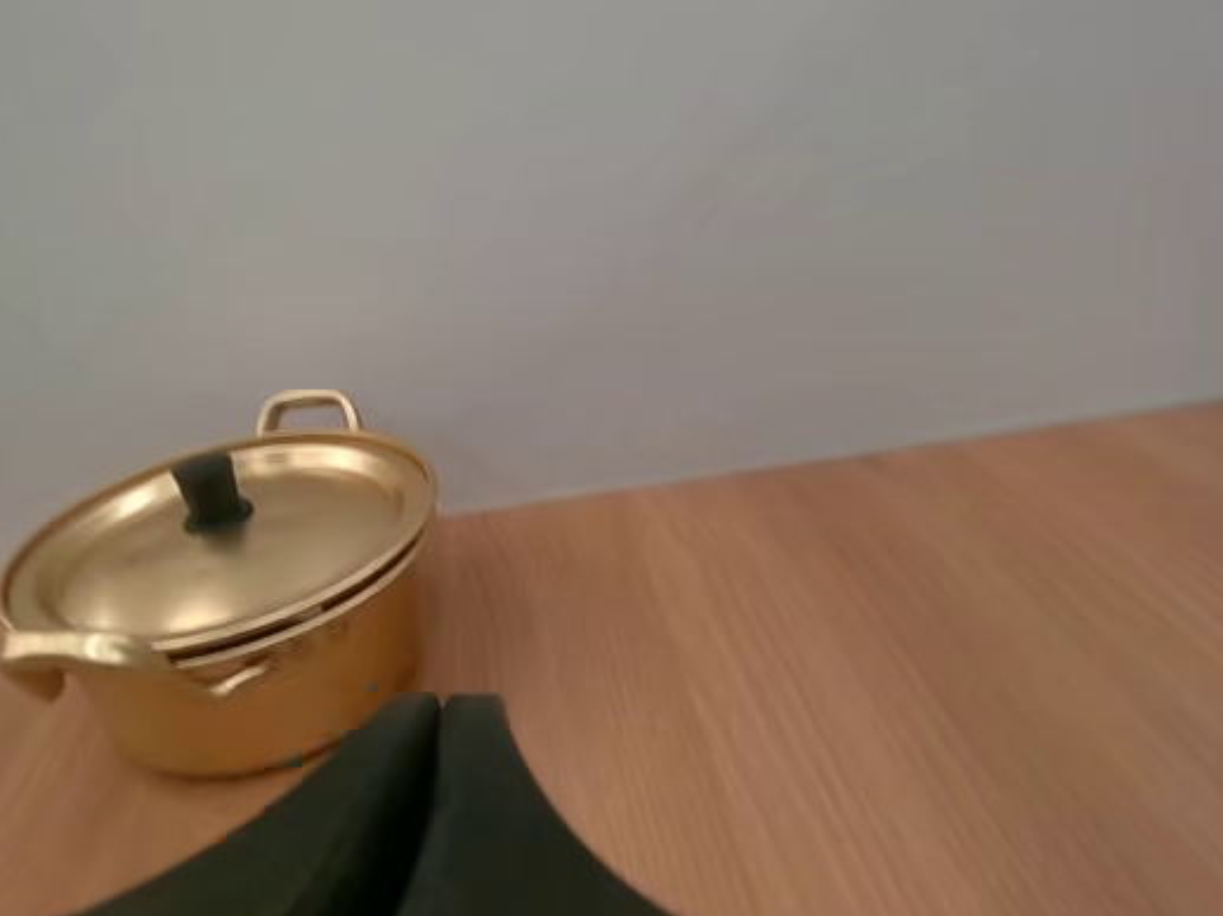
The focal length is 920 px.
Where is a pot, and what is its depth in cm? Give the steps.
Pixel: (225, 610)
Endpoints: (85, 691), (435, 499)
Size in pixels = sqrt((435 - 85)^2 + (691 - 499)^2) = 399 px
Physical size ≈ 13.9 cm
Distance = focal length * physical size / size in pixels = 920 * 13.9 / 399 = 32.1 cm
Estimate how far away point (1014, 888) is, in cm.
25.8
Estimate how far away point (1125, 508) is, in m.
0.426
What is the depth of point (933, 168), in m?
0.444
